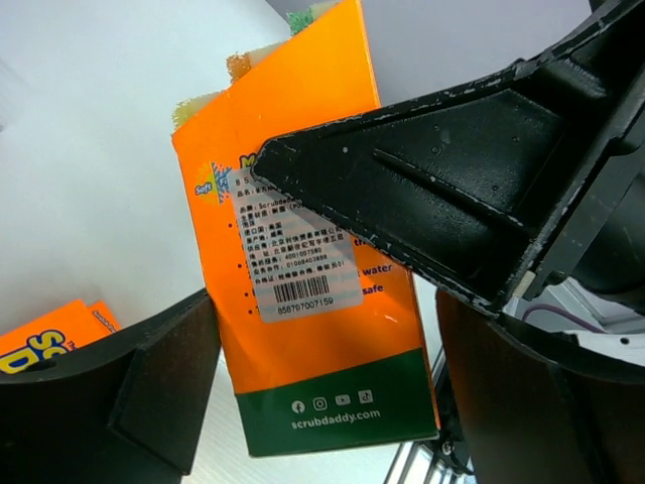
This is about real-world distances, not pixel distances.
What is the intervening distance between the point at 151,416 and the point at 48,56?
0.444 meters

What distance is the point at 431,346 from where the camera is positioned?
49.5cm

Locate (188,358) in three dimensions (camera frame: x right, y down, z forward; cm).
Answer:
(-4.0, 3.3, 11.3)

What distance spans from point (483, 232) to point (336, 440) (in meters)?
0.080

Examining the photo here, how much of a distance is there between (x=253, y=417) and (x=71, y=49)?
0.446 metres

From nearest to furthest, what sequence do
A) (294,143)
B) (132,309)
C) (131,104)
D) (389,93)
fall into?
(294,143), (132,309), (131,104), (389,93)

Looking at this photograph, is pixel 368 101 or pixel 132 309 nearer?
pixel 368 101

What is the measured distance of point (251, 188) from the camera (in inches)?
4.88

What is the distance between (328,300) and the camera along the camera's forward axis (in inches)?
4.84

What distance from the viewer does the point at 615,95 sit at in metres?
0.099

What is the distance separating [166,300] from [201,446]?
129 mm

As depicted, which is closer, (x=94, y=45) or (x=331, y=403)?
(x=331, y=403)

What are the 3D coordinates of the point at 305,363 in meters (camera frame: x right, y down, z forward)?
(-0.007, 0.039, 0.126)

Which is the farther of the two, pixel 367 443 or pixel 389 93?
pixel 389 93

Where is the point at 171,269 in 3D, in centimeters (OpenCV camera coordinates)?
(-14.8, 2.6, 37.3)

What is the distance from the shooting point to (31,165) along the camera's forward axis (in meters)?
0.346

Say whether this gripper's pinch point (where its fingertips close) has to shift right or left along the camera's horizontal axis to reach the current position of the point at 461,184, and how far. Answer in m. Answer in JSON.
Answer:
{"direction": "right", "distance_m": 0.035}

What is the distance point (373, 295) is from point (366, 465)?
13.69 inches

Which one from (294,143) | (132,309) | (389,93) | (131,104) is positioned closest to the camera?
(294,143)

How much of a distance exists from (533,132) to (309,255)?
0.071 metres

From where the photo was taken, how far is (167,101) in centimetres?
43.7

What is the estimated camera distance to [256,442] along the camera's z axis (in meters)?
0.132

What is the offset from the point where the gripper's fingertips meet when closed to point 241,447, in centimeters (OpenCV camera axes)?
(-7.8, 16.3, 19.8)

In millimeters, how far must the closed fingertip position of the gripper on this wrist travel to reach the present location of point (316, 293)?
27

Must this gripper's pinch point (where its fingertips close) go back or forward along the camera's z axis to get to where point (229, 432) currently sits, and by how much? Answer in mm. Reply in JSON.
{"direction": "forward", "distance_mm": 198}

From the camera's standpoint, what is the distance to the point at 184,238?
39.0 centimetres

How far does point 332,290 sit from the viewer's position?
0.402 feet
